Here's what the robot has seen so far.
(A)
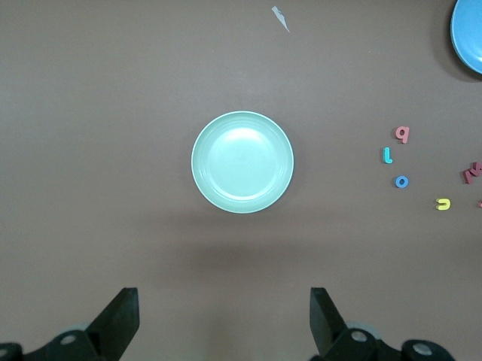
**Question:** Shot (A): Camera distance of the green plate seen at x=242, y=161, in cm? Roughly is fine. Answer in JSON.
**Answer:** {"result_cm": 58}

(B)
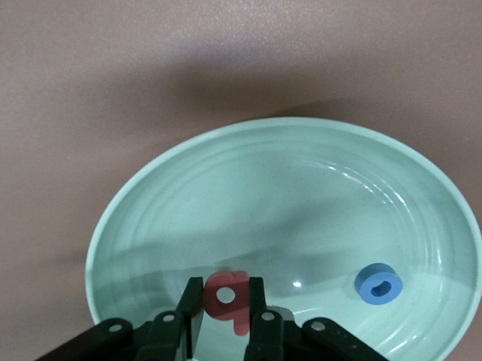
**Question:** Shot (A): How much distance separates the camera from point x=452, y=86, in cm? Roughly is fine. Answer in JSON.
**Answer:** {"result_cm": 57}

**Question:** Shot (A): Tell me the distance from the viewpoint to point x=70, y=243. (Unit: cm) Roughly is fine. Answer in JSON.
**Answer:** {"result_cm": 61}

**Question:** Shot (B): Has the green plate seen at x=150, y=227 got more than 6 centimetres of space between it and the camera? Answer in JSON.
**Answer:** {"result": true}

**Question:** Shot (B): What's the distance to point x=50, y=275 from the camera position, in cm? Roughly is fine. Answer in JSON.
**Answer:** {"result_cm": 17}

